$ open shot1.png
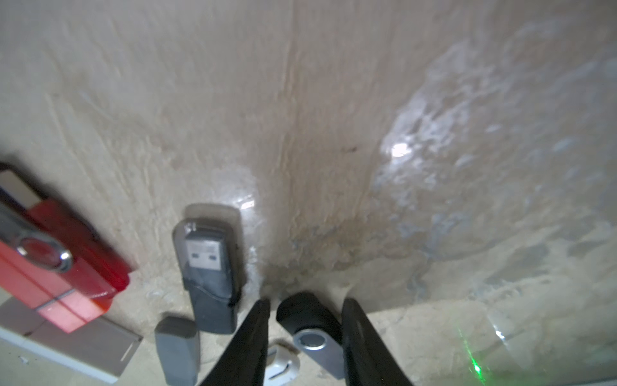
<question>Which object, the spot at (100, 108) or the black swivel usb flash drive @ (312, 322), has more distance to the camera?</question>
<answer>black swivel usb flash drive @ (312, 322)</answer>
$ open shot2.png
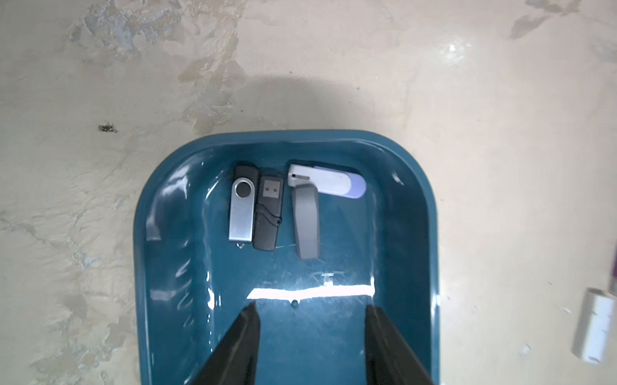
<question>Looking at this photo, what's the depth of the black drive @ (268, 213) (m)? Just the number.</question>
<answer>0.194</answer>
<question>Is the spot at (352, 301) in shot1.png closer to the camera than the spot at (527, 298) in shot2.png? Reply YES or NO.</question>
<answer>YES.</answer>
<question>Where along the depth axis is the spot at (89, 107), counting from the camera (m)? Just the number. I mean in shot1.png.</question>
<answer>0.061</answer>
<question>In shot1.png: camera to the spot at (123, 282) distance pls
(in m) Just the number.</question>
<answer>0.089</answer>
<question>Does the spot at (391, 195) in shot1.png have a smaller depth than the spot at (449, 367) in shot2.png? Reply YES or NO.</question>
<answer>YES.</answer>
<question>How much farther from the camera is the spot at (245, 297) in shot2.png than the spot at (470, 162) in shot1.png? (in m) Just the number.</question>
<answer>0.144</answer>
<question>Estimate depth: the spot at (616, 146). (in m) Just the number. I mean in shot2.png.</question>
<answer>0.216</answer>
